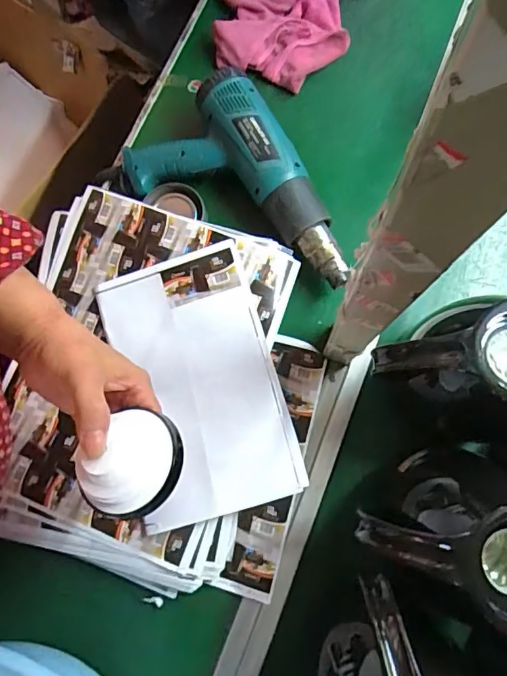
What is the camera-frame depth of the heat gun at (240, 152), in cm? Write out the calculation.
Edges: (196, 94), (349, 279)
Actual span across the line of sight ≈ 26.9 cm
Span in the image = √((349 − 196)² + (279 − 94)²) = 240 px
Focal length ≈ 490 px
Depth = focal length × actual span ÷ span in the image = 490 × 26.9 ÷ 240 = 54.9 cm
